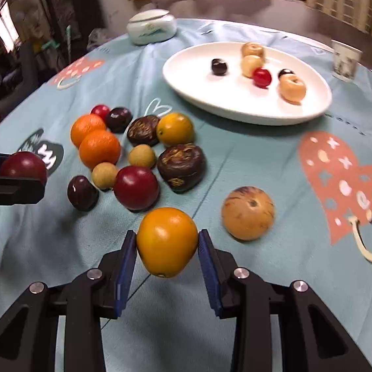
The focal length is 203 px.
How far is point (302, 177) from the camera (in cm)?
16.8
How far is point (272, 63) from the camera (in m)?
0.284
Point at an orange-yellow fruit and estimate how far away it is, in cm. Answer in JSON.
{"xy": [167, 241], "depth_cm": 10.4}
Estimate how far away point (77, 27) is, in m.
1.097
